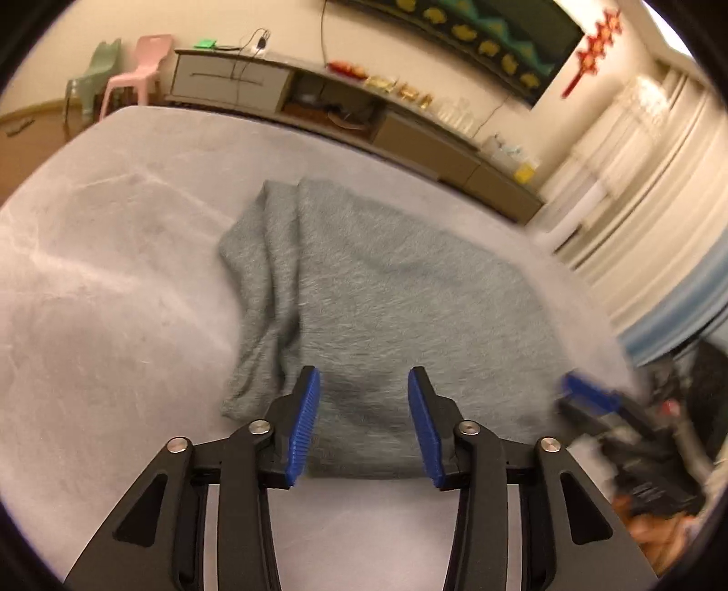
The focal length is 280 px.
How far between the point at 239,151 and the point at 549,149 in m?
2.147

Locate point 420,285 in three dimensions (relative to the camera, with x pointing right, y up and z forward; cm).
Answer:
(5.2, 1.5, 24.7)

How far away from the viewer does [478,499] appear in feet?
0.162

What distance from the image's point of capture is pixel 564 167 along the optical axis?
1423mm

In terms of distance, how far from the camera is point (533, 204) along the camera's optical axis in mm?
1530

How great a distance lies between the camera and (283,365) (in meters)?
0.168

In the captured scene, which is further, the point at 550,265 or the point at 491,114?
the point at 491,114

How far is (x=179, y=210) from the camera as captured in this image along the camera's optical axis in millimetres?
215

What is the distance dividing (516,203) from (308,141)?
5.310 ft

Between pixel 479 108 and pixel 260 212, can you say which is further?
pixel 479 108

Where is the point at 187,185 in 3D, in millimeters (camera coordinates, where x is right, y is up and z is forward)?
(-182, 122, 235)

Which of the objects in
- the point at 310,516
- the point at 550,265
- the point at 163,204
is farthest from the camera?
the point at 550,265

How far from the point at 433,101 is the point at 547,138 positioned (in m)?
0.892

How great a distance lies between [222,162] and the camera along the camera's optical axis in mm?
276

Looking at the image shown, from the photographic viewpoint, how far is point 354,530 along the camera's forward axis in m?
0.129

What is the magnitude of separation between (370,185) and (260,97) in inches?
47.57

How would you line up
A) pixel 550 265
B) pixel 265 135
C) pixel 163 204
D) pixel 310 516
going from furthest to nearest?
pixel 550 265
pixel 265 135
pixel 163 204
pixel 310 516

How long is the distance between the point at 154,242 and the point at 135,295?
0.055 m

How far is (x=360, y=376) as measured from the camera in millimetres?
169

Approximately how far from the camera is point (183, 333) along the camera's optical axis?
0.533 ft

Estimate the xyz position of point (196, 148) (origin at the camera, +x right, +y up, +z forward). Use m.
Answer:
(-0.211, 0.196, 0.275)

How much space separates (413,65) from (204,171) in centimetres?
158.2

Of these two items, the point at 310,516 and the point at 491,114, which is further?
the point at 491,114
